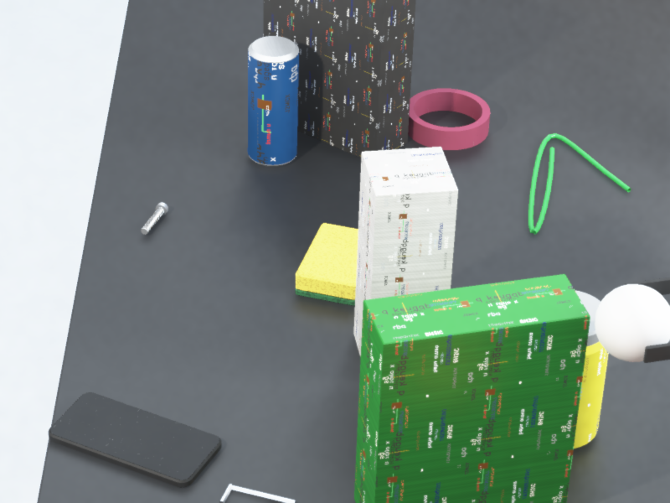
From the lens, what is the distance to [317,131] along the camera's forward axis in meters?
2.13

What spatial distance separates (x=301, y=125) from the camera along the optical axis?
2145 millimetres

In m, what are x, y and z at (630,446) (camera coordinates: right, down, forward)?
(0.262, 0.172, 1.730)

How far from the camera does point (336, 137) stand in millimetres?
2119

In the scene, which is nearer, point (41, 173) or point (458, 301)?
point (458, 301)

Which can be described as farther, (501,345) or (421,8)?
(421,8)

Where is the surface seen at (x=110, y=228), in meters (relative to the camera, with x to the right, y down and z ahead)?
(-0.229, -0.023, 1.986)

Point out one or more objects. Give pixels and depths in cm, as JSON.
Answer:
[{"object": "bolt", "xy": [155, 217], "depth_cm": 198.9}, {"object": "phone", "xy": [136, 439], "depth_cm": 170.5}]

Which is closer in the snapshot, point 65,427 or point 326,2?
point 65,427

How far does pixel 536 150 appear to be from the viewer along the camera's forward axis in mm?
2134

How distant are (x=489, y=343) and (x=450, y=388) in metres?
0.05

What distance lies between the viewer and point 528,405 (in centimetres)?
157.0

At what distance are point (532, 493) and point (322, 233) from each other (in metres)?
0.42

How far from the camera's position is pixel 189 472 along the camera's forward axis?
5.485ft

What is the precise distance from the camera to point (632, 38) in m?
2.35

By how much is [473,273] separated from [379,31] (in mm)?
274

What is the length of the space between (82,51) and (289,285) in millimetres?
2022

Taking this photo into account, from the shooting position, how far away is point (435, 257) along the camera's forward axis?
5.667ft
